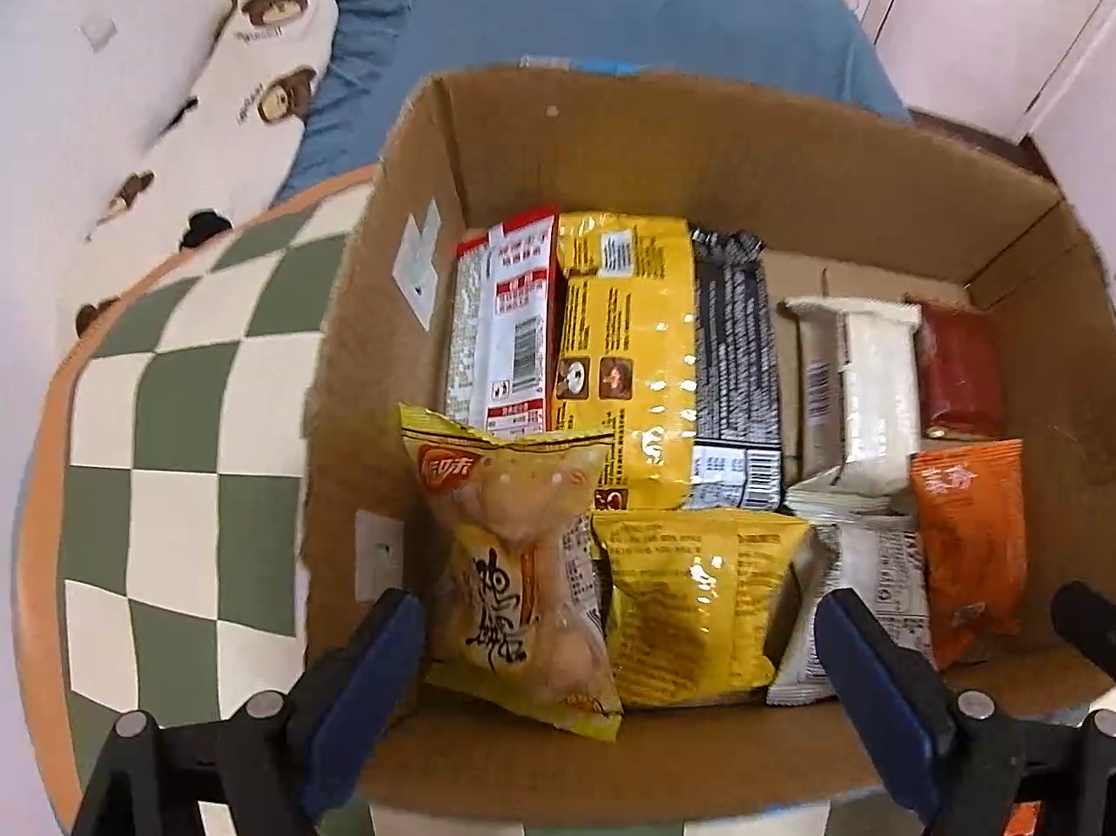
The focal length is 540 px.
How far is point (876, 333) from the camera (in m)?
0.23
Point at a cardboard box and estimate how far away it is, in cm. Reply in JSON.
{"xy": [699, 140], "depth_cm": 20.7}
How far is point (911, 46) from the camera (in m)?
1.26
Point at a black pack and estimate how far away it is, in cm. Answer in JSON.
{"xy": [734, 373], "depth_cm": 23.2}
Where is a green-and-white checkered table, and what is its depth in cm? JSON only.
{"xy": [176, 444], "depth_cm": 21.3}
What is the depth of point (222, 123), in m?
0.70
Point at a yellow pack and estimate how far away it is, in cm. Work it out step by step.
Position in the image: (630, 357)
Edges: (557, 358), (694, 363)
Size in pixels = √((694 − 557)² + (363 − 358)²) = 137 px
True size ≈ 5.7 cm
Depth = focal length × true size ÷ size in pixels = 540 × 5.7 ÷ 137 = 22.5 cm
